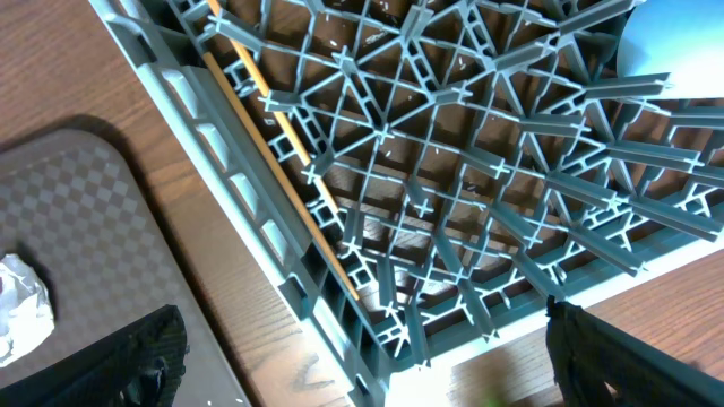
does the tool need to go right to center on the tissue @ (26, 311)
no
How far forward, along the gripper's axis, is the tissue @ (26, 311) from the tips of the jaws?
approximately 0.188 meters
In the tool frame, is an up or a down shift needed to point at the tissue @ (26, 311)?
down
